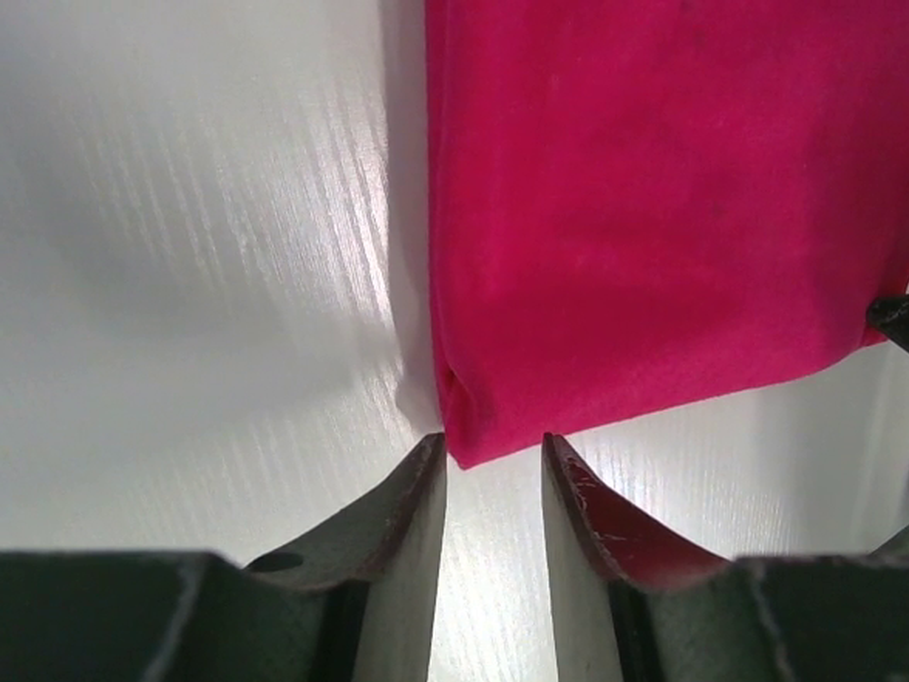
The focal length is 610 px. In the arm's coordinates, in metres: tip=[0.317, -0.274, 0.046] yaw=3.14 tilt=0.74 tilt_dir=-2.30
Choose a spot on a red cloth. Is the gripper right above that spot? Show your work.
Red cloth: pixel (682, 189)
Where the gripper would land: (442, 409)
Gap right in the image ≈ 0.085 m
Gap up in the image ≈ 0.056 m
Image right, in the arm's axes = (cos(yaw), sin(yaw)) = (cos(3.14), sin(3.14)) = (-1.000, 0.002)
Image up, in the arm's axes = (-sin(yaw), cos(yaw)) = (-0.002, -1.000)
Move = gap right · image right + gap up · image up = 0.085 · (-1.000, 0.002) + 0.056 · (-0.002, -1.000) = (-0.085, -0.056) m
Target = tip + move = (0.317, -0.274) + (-0.085, -0.056) = (0.232, -0.330) m
Length of the move = √((-0.085)² + (-0.056)²) = 0.102 m
Lined up (within 0.02 m)? 0.102 ≥ 0.02, so no
